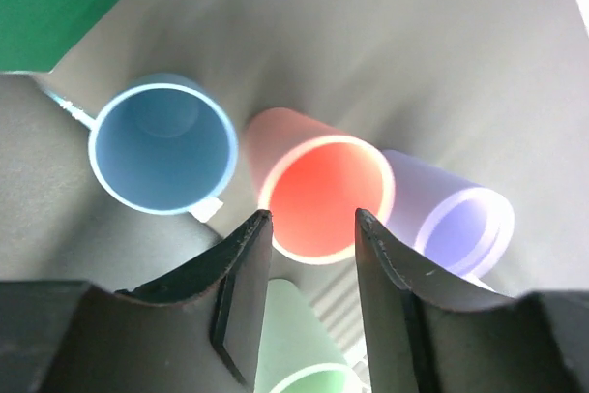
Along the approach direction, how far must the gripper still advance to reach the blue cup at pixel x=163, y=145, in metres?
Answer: ~0.127 metres
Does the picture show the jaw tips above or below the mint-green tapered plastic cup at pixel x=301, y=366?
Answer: Above
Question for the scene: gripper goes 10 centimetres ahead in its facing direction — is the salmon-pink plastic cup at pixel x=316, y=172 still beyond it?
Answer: Yes
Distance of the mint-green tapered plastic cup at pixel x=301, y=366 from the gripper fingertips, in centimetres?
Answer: ~19.7 centimetres
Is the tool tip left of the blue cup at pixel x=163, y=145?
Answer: No
